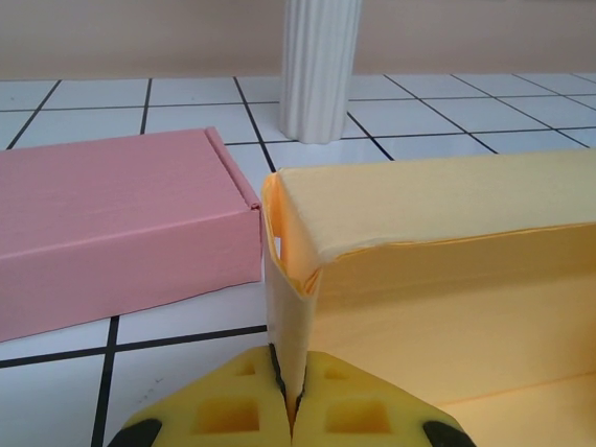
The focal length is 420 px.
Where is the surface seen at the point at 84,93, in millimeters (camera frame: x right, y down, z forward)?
(-227, -138, 430)

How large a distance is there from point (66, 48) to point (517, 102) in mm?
534

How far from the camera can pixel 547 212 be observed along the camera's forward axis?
83 millimetres

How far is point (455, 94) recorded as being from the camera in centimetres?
50.1

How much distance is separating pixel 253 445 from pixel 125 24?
0.538m

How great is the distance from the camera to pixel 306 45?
0.311 metres

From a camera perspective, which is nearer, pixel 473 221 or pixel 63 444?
pixel 473 221

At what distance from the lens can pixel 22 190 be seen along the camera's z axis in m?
0.191

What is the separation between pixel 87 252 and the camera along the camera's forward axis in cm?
16.5

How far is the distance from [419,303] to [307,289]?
5.6 centimetres

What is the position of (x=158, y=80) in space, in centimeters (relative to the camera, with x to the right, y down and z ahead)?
(-16.3, -16.7, 47.8)

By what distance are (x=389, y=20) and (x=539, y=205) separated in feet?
1.786

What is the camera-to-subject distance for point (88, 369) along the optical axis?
163 mm

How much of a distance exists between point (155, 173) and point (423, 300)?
153mm

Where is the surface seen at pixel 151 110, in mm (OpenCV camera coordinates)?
(-144, -111, 401)

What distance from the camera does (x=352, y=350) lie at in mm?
119

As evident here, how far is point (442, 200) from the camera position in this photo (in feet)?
0.274

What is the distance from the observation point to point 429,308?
11.6 cm

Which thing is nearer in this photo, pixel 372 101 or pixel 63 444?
pixel 63 444

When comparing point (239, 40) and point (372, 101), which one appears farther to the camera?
point (239, 40)

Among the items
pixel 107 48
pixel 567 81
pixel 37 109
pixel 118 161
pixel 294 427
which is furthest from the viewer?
pixel 567 81

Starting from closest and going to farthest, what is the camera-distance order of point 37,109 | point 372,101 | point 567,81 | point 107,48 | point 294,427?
point 294,427, point 37,109, point 372,101, point 107,48, point 567,81

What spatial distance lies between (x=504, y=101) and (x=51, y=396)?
51.8cm
